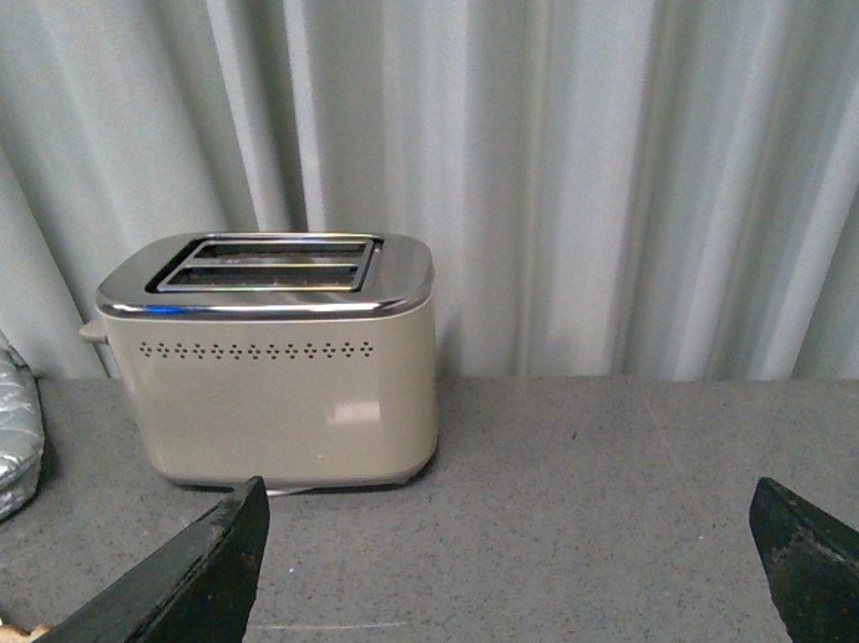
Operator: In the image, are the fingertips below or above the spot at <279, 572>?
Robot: In the image, the fingertips are above the spot at <279, 572>.
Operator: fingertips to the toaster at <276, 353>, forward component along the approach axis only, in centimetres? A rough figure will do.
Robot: The approach-axis offset between the TCP and the toaster at <276, 353> is 29cm.
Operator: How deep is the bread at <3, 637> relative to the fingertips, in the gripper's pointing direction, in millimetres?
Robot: Counting only the direction the gripper points, the bread at <3, 637> is ahead of the jaw tips by 163mm.
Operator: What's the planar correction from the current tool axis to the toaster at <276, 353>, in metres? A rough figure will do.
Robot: In the gripper's frame, pointing the fingers straight at the toaster at <276, 353> calls for a shift of 0.13m left and 0.14m down.
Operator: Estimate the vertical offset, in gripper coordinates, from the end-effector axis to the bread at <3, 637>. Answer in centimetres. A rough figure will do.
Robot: The up/down offset of the bread at <3, 637> from the tool axis, in the gripper frame, is 28cm down.
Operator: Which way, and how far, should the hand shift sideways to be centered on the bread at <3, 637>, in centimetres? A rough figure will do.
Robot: With respect to the gripper tips, the lateral displacement of the bread at <3, 637> is 30cm left.
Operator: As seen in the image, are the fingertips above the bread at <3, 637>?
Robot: Yes.
